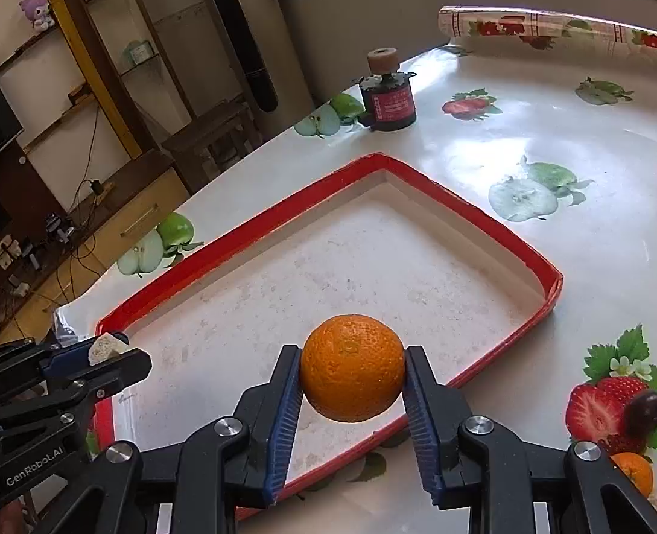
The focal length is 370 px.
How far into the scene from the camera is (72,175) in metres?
1.663

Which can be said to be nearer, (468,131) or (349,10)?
(468,131)

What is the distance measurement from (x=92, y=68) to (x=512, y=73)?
193.7 cm

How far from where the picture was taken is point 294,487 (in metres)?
0.155

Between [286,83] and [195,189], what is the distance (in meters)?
0.769

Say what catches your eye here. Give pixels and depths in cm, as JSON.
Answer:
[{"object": "dark grape", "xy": [650, 410], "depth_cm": 12.3}, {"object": "orange", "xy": [353, 367], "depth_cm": 10.3}]

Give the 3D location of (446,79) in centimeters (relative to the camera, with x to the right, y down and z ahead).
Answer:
(16.5, -26.7, 46.2)

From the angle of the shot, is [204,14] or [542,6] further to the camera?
[204,14]

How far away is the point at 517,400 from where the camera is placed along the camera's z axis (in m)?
0.176

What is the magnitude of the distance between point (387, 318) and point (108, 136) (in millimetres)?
2090

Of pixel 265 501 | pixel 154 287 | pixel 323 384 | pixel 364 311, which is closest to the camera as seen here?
pixel 265 501

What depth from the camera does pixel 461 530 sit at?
0.141 metres

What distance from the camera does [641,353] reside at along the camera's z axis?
0.160 metres

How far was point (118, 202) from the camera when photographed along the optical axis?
1.581m

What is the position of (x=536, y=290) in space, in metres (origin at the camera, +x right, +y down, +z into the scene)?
(0.133, 0.016, 0.211)

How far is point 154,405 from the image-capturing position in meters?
0.238

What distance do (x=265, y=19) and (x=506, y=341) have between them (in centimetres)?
197.8

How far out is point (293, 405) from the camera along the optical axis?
0.315ft
